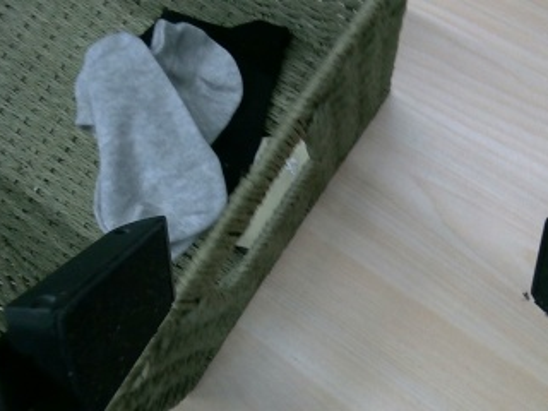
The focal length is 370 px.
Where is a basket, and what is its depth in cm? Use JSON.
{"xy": [26, 154], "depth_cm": 28.9}
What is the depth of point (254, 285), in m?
0.235
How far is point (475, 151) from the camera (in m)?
0.253
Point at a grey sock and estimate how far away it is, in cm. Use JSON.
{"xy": [160, 172], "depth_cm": 21.4}
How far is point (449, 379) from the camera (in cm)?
23.4
